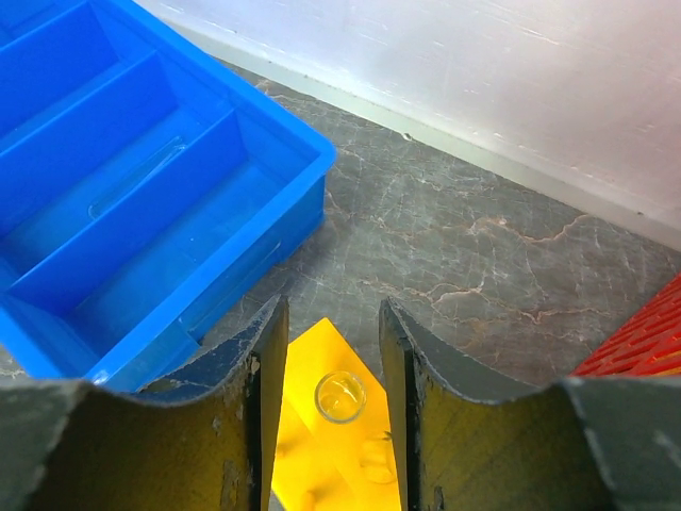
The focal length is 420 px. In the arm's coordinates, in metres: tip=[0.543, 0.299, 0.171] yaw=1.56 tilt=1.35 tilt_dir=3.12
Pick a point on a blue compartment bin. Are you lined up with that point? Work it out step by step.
Blue compartment bin: pixel (160, 183)
Where the gripper would land if lowered vertically: (326, 347)
Offset right in the picture: about -0.110 m
Offset up in the picture: about 0.117 m
Picture right, in the arm's axes = (cos(yaw), sin(yaw)) = (cos(1.56), sin(1.56)) = (0.011, 1.000)
Picture up, in the arm's axes = (-sin(yaw), cos(yaw)) = (-1.000, 0.011)
Move = offset right * picture right + offset up * picture up = -0.110 * (0.011, 1.000) + 0.117 * (-1.000, 0.011) = (-0.118, -0.109) m
Goal = tip + move = (0.543, 0.299) + (-0.118, -0.109) = (0.425, 0.190) m
Distance to move = sqrt((-0.118)^2 + (-0.109)^2) = 0.161 m
Lined up (within 0.02 m)? 0.161 >= 0.02, so no
